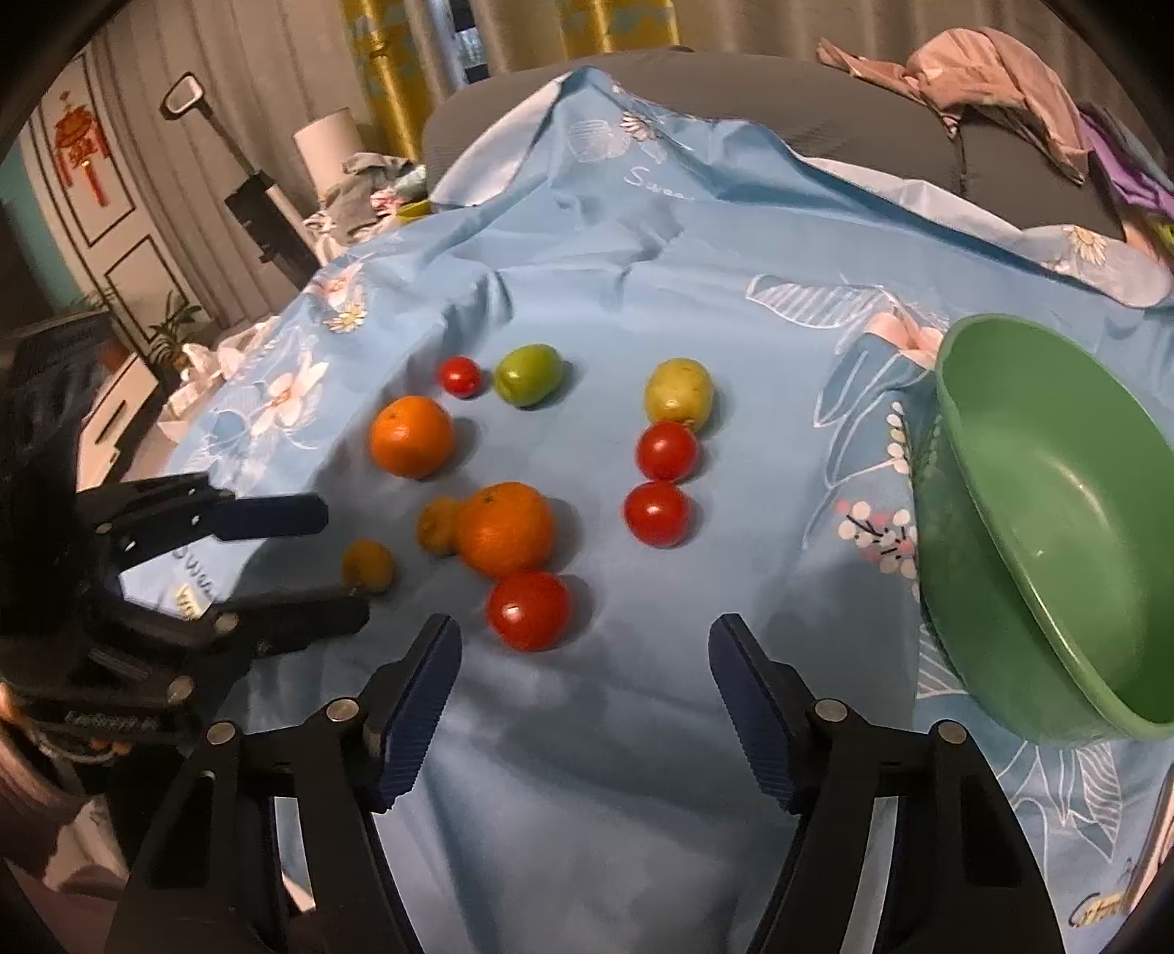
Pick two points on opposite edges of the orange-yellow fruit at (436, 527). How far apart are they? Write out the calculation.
Physical size ~ 2.7 cm
Endpoints: (433, 554), (441, 497)
Size in pixels = sqrt((441 - 433)**2 + (554 - 497)**2) = 58 px
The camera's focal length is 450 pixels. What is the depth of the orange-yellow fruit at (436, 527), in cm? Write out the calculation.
Depth = focal length * physical size / size in pixels = 450 * 2.7 / 58 = 20.9 cm
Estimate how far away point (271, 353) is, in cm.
37.5
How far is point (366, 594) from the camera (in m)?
0.20
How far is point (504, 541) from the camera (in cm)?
17.3
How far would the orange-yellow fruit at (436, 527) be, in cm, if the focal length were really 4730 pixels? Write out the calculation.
Depth = focal length * physical size / size in pixels = 4730 * 2.7 / 58 = 220.2 cm
